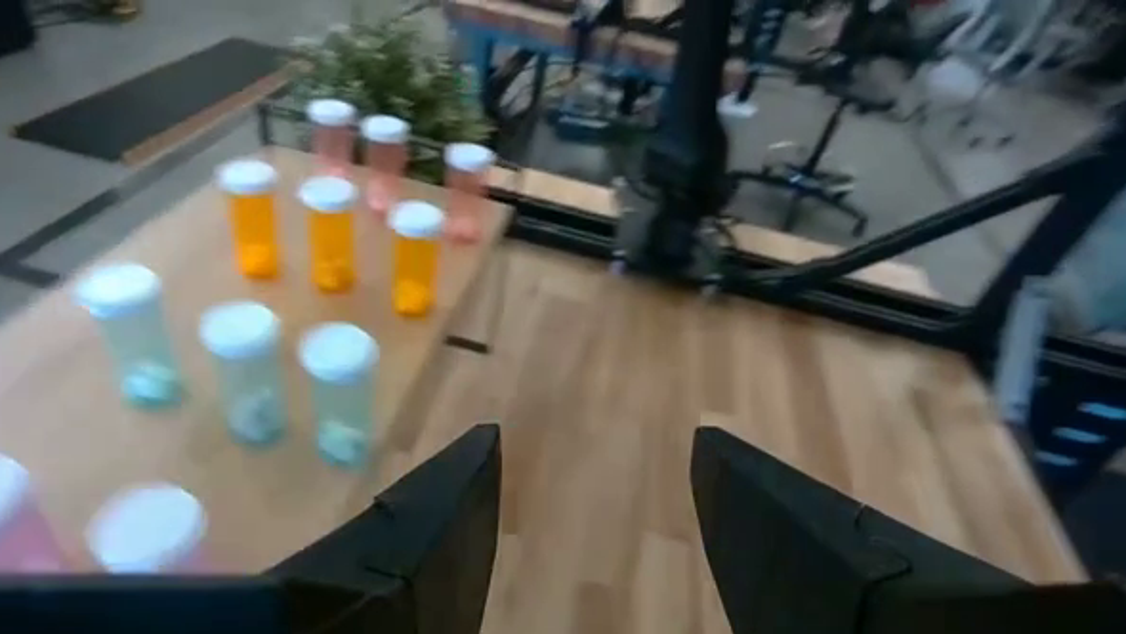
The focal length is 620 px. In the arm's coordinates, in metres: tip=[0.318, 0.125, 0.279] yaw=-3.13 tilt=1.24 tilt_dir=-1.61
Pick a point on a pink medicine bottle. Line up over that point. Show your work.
Pink medicine bottle: at (329, 113)
Where the gripper would land: below the image
Error right in the image ≈ -0.147 m
Error up in the image ≈ 0.334 m
Image right, in the arm's axes = (cos(yaw), sin(yaw)) = (cos(-3.13), sin(-3.13)) = (-1.000, -0.012)
Image up, in the arm's axes = (-sin(yaw), cos(yaw)) = (0.012, -1.000)
Move = error right × image right + error up × image up = -0.147 × (-1.000, -0.012) + 0.334 × (0.012, -1.000) = (0.151, -0.332) m
Goal = tip + move = (0.318, 0.125) + (0.151, -0.332) = (0.469, -0.207) m
Distance to move = √(0.151² + (-0.332)²) = 0.365 m
Already lined up (within 0.02 m)? 0.365 ≥ 0.02, so no
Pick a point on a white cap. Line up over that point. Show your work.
White cap: at (147, 528)
Where the gripper would land: below the image
Error right in the image ≈ -0.113 m
Error up in the image ≈ 0.029 m
Image right, in the arm's axes = (cos(yaw), sin(yaw)) = (cos(-3.13), sin(-3.13)) = (-1.000, -0.012)
Image up, in the arm's axes = (-sin(yaw), cos(yaw)) = (0.012, -1.000)
Move = error right × image right + error up × image up = -0.113 × (-1.000, -0.012) + 0.029 × (0.012, -1.000) = (0.113, -0.028) m
Goal = tip + move = (0.318, 0.125) + (0.113, -0.028) = (0.431, 0.097) m
Distance to move = √(0.113² + (-0.028)²) = 0.116 m
Already lined up (within 0.02 m)? 0.116 ≥ 0.02, so no
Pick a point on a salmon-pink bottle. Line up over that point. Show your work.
Salmon-pink bottle: at (384, 130)
Where the gripper would land: below the image
Error right in the image ≈ -0.108 m
Error up in the image ≈ 0.319 m
Image right, in the arm's axes = (cos(yaw), sin(yaw)) = (cos(-3.13), sin(-3.13)) = (-1.000, -0.012)
Image up, in the arm's axes = (-sin(yaw), cos(yaw)) = (0.012, -1.000)
Move = error right × image right + error up × image up = -0.108 × (-1.000, -0.012) + 0.319 × (0.012, -1.000) = (0.112, -0.318) m
Goal = tip + move = (0.318, 0.125) + (0.112, -0.318) = (0.430, -0.193) m
Distance to move = √(0.112² + (-0.318)²) = 0.337 m
Already lined up (within 0.02 m)? 0.337 ≥ 0.02, so no
